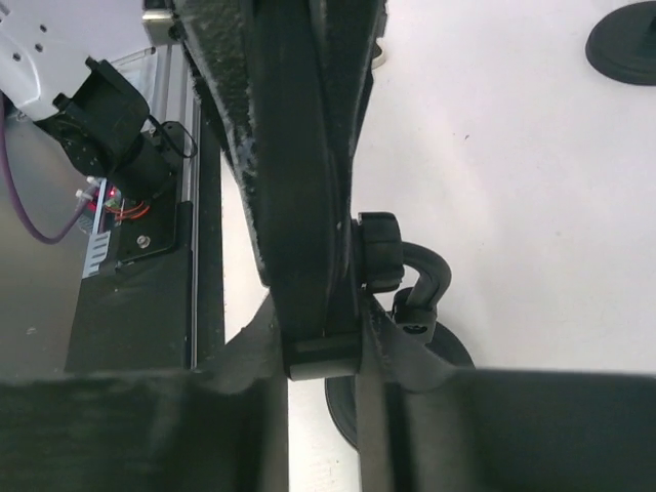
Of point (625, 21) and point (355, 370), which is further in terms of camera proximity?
point (625, 21)

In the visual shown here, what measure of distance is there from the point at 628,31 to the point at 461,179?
0.236 metres

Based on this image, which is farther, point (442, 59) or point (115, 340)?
point (442, 59)

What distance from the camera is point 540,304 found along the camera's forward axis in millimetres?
311

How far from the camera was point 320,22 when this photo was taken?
0.261 ft

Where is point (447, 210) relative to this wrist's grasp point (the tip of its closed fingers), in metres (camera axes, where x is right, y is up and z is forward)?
(0.111, 0.056, 0.222)

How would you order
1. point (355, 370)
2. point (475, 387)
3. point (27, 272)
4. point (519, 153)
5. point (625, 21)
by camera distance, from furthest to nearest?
point (27, 272) → point (625, 21) → point (519, 153) → point (355, 370) → point (475, 387)

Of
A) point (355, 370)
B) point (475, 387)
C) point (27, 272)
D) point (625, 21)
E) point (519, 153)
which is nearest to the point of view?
point (475, 387)

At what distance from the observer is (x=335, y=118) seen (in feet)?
0.276

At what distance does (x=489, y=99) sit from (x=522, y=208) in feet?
0.467

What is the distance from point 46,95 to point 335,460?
367 millimetres

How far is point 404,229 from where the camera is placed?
0.373 m

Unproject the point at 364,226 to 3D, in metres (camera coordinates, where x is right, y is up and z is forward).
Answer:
(0.010, 0.008, 0.119)

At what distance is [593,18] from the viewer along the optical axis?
0.446m

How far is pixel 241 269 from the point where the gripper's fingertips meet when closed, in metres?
0.261

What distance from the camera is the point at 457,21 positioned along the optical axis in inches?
19.69

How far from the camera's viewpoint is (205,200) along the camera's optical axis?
1.498ft

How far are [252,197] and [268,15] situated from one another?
1.42 inches

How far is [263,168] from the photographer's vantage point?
0.260 ft

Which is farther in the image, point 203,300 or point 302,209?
point 203,300

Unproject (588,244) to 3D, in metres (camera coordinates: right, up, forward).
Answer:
(0.213, 0.006, 0.325)

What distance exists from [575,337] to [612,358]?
1.01 inches

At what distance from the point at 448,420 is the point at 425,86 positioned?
481 mm

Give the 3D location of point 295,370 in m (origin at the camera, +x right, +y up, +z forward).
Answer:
(-0.006, -0.023, 0.077)

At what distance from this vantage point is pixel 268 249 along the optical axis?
0.274 feet

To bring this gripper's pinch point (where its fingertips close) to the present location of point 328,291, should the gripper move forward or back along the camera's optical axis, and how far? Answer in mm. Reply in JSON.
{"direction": "back", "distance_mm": 59}

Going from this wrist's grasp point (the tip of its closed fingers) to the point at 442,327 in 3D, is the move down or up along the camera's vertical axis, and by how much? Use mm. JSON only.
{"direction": "down", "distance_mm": 40}
